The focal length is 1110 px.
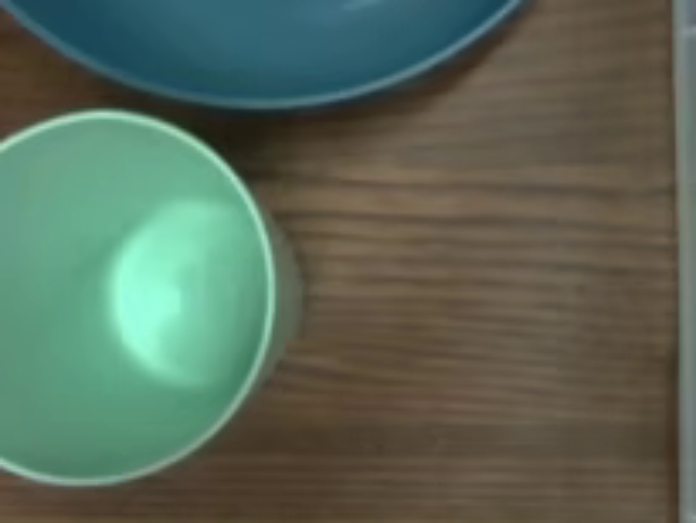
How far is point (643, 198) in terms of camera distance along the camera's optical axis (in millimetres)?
306

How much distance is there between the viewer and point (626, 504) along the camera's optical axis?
0.305 m

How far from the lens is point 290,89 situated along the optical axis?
0.958 feet

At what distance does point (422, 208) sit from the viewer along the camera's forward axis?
31.6 cm

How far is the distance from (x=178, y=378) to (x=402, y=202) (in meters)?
0.079

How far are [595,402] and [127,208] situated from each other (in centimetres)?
13.8

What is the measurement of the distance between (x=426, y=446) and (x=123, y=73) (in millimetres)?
130

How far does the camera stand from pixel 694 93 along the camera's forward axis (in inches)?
11.82

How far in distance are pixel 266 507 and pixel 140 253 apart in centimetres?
7.9

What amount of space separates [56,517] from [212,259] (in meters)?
0.085

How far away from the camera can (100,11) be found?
0.981 ft

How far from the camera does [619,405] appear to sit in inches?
12.04

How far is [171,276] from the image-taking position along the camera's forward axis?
0.324m

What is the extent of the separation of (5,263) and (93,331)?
45mm

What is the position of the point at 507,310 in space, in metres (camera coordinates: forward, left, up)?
(0.311, -0.046, -0.014)

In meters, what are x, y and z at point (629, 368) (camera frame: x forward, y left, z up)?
(0.305, -0.080, -0.030)

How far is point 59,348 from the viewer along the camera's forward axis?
29.6cm

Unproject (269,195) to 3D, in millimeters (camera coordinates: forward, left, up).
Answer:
(323, 20, 19)
